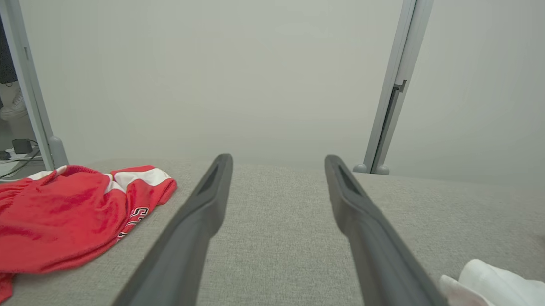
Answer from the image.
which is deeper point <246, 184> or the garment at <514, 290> point <246, 184>
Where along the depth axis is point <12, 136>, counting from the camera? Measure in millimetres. 1248
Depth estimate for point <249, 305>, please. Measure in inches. 8.3
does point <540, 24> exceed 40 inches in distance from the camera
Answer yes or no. No.
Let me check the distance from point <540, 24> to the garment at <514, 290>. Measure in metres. 0.721
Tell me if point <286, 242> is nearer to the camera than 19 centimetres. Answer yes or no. No.
